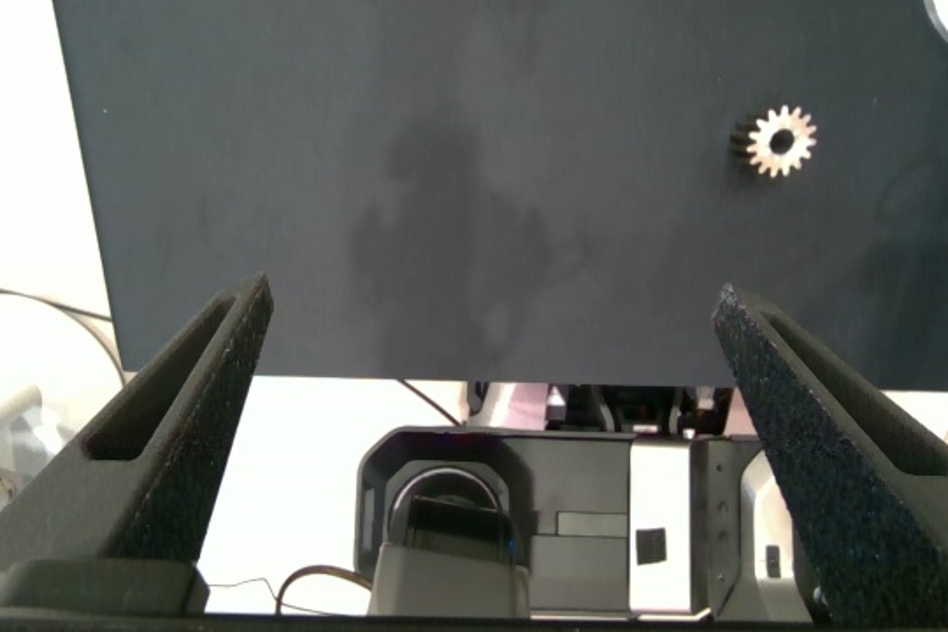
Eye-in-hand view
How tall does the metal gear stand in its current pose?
2.5 cm
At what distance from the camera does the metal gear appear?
35.7 cm
